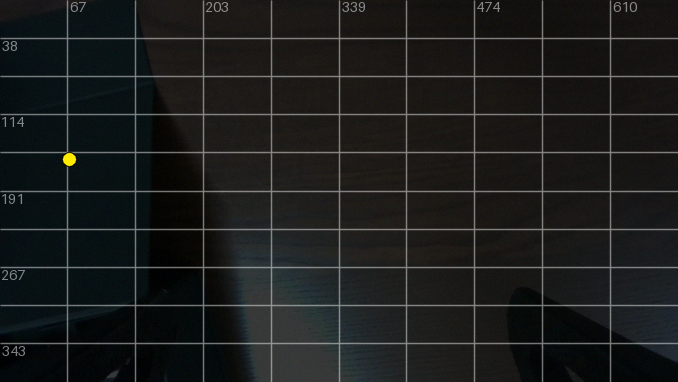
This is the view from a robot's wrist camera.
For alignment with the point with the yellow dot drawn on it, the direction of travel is left.
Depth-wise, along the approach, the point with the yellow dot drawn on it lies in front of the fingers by 7.4 inches.
